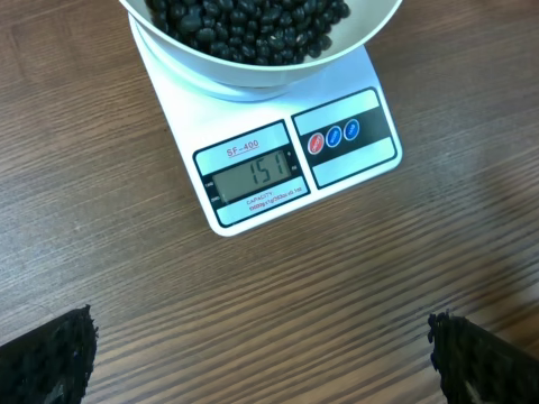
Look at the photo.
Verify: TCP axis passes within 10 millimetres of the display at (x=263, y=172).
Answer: no
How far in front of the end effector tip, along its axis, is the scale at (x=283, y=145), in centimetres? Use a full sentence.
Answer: The remaining forward travel before the fingers are even with the scale at (x=283, y=145) is 17.5 centimetres.
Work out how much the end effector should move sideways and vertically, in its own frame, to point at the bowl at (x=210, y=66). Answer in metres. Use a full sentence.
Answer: The sideways and vertical offset from the gripper's axis to the bowl at (x=210, y=66) is 0.030 metres to the left and 0.054 metres up.
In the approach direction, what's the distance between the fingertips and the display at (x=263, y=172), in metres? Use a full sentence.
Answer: The gripper's remaining advance to be level with the display at (x=263, y=172) is 0.165 metres.
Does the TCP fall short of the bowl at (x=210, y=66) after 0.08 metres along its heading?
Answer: yes
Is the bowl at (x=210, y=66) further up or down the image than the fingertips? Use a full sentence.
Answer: The bowl at (x=210, y=66) is further up in the image.
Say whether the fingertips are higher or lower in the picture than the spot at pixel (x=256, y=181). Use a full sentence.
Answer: In the picture, the fingertips appear lower than the spot at pixel (x=256, y=181).
